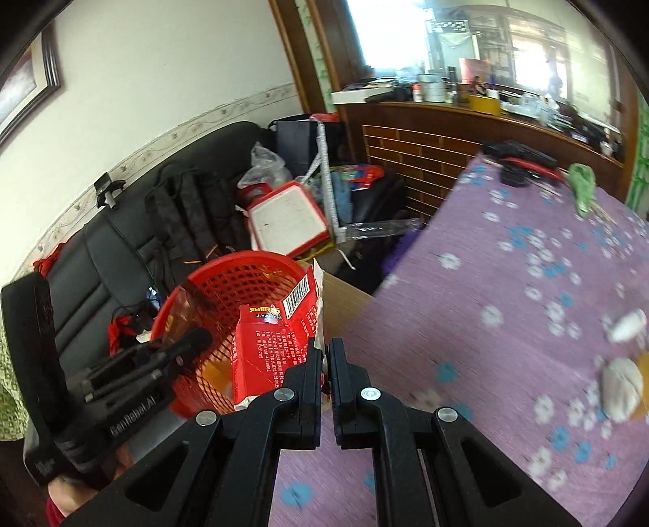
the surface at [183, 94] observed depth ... 84.6 cm.
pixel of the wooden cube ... Not found.
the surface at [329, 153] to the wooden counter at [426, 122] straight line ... 46.3 cm.
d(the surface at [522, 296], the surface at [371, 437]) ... 25.7 cm.
